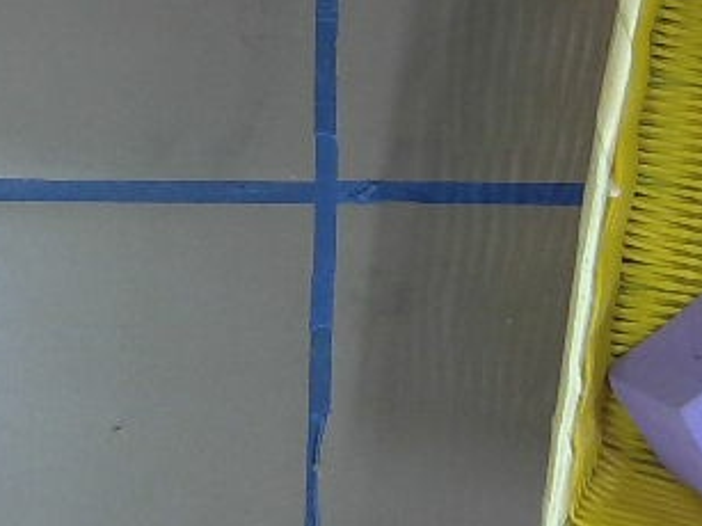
From this vantage point, how far off is pixel <680, 193>?

479 mm

What is the depth value of pixel <220, 463>?

484 mm

Distance of pixel <270, 211> from the lens?

469 mm

Can you tell if pixel <609, 190> is closer to the camera than pixel <241, 419>?

Yes

Guess how far pixel <291, 177> is from the lens.

467 mm

how far between pixel <680, 193> and pixel <291, 177>

169 mm

